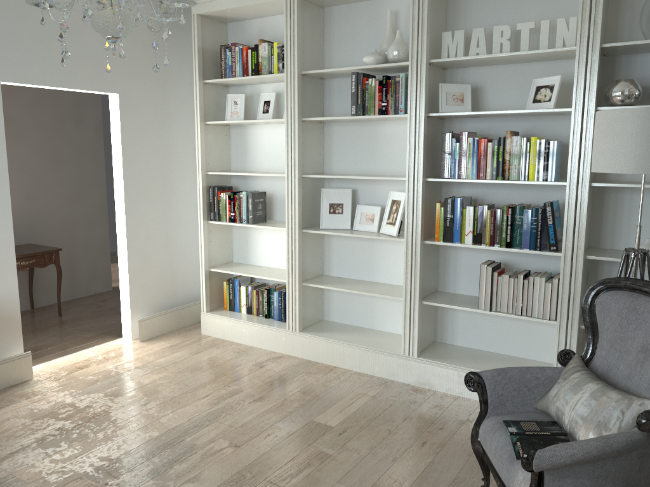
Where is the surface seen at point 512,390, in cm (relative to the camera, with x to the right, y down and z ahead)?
(84, 66, 252)

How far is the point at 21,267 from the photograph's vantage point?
195 inches

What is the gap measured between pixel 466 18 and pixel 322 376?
2.60 meters

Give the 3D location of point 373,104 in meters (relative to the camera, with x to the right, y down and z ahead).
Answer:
(0.32, -0.93, 3.75)

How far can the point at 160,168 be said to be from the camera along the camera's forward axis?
480 centimetres

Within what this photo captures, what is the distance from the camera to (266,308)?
4.63m

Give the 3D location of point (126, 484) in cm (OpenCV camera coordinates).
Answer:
(-94, 114, 266)

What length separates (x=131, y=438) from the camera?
10.1 feet

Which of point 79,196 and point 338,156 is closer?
point 338,156

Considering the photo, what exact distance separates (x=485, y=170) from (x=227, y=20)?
101 inches

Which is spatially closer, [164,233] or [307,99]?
[307,99]

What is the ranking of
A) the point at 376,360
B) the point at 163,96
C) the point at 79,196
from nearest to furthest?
1. the point at 376,360
2. the point at 163,96
3. the point at 79,196

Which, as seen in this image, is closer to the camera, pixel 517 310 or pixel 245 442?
pixel 245 442

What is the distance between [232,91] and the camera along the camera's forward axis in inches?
190

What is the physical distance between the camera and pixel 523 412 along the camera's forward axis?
98.4 inches

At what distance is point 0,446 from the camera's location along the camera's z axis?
300cm

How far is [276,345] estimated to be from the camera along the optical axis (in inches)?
174

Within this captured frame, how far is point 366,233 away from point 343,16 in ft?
5.29

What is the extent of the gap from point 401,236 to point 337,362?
1047 mm

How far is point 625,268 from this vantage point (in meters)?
2.63

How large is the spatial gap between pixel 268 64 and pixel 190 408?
258 centimetres

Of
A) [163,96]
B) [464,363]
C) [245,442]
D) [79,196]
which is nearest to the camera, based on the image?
[245,442]

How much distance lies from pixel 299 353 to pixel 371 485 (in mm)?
1720
